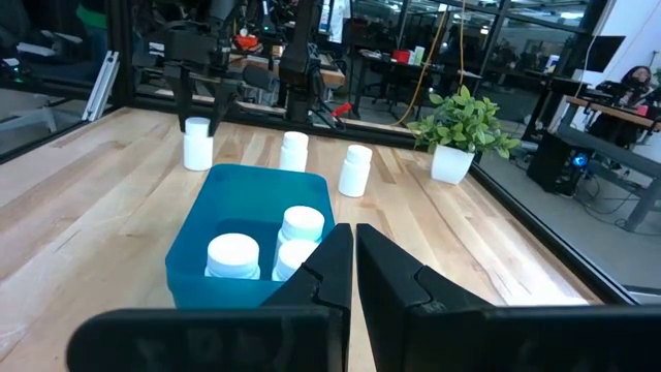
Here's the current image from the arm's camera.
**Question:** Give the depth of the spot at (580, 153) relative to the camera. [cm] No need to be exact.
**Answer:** The spot at (580, 153) sits about 295 cm away.

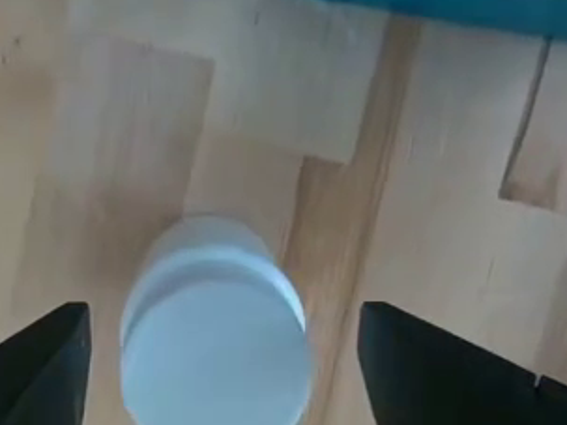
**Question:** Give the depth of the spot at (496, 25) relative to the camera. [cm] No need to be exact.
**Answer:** The spot at (496, 25) sits about 17 cm away.

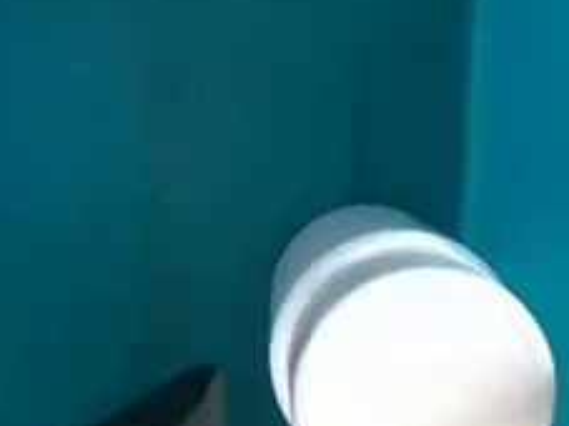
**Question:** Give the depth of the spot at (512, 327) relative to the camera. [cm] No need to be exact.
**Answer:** The spot at (512, 327) sits about 10 cm away.

